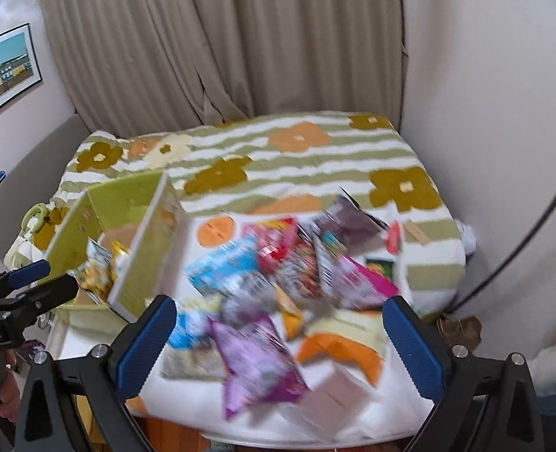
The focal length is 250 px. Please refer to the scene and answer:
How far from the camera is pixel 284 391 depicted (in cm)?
23.5

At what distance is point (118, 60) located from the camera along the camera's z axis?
1.01 m

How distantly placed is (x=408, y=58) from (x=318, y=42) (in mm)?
502

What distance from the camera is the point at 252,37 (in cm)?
103.8

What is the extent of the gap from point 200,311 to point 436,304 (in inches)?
23.52

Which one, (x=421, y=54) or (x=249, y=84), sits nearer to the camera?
(x=421, y=54)

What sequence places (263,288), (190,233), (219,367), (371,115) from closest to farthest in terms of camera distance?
(219,367) → (263,288) → (190,233) → (371,115)

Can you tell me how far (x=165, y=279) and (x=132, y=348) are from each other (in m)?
0.36

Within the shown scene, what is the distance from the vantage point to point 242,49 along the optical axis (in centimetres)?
107.4

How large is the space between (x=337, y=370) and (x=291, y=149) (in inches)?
35.74

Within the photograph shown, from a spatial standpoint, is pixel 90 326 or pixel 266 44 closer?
pixel 90 326

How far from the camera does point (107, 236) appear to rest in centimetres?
49.7

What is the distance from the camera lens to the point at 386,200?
728 mm

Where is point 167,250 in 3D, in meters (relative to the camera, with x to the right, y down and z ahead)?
(-0.203, 0.045, 0.416)

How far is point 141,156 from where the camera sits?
1.15 m

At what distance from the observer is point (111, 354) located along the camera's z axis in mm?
61

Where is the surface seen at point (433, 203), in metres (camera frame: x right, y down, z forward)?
(0.496, -0.072, 0.664)

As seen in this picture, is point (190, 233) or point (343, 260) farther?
point (190, 233)

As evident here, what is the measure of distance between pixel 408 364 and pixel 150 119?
5.872 ft

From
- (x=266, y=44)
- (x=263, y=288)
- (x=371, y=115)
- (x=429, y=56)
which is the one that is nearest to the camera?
(x=263, y=288)

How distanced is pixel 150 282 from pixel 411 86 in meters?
1.42

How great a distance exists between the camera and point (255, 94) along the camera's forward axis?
4.269ft

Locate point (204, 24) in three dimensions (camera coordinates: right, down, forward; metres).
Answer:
(-0.391, -1.079, 0.931)
